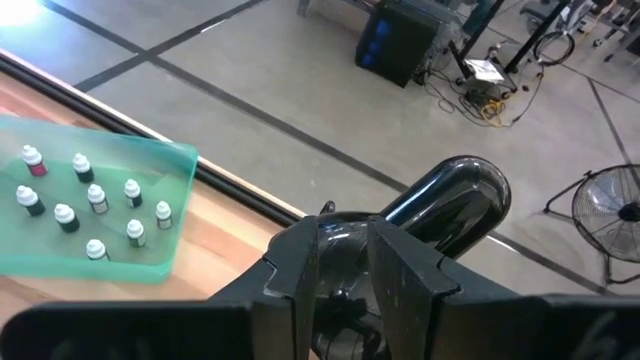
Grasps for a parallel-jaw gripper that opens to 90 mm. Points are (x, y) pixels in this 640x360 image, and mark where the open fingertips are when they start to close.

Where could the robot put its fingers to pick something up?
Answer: [[71, 172], [96, 172]]

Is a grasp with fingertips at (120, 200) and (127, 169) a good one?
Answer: No

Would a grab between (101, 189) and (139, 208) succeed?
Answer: No

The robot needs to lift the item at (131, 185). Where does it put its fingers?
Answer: [[118, 201], [149, 195]]

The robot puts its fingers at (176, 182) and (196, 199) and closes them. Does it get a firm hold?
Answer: No

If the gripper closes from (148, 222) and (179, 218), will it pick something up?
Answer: Yes

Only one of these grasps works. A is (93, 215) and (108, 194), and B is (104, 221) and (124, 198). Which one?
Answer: A

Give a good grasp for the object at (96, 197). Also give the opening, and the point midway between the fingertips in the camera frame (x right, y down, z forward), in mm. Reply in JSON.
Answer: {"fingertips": [[82, 209], [115, 199]], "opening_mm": 39, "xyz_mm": [-289, 35, 426]}

